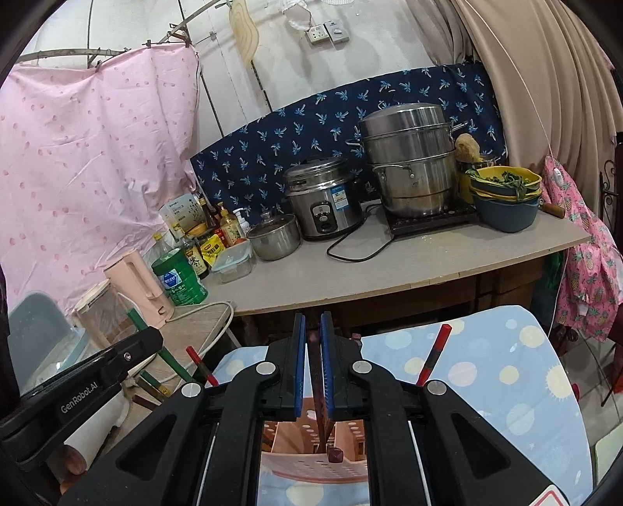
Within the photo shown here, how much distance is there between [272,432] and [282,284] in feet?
1.47

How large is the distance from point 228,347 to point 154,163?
81.2cm

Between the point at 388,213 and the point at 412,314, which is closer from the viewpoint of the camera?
the point at 412,314

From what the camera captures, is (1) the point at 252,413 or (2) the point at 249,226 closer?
(1) the point at 252,413

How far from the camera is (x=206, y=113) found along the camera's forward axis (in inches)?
38.94

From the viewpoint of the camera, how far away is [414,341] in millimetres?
389

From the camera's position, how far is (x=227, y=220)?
0.97 m

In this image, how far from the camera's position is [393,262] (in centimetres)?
57.7

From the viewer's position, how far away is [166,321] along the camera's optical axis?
62.1cm

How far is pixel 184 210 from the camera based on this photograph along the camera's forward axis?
99.3cm

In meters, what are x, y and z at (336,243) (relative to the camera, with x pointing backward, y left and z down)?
(-0.772, -0.074, -0.057)

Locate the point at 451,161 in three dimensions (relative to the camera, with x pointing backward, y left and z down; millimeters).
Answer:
(-565, -396, -286)

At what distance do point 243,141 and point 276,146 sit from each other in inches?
6.23

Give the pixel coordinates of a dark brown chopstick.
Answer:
(317, 374)

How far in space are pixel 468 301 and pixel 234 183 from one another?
3.581ft

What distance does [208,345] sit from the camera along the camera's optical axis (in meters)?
0.49

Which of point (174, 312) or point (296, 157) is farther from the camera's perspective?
point (296, 157)

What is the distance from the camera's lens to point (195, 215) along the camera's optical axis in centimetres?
105.1
